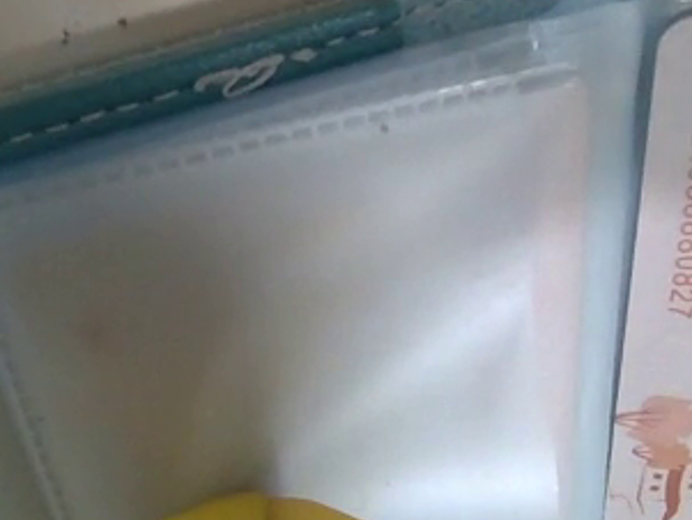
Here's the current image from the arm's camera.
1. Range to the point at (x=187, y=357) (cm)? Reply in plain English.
8.2 centimetres from the camera.
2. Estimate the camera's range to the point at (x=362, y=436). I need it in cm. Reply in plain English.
Somewhere near 9.5 centimetres.
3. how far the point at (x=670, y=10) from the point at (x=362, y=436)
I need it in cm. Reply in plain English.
That's roughly 5.0 centimetres.
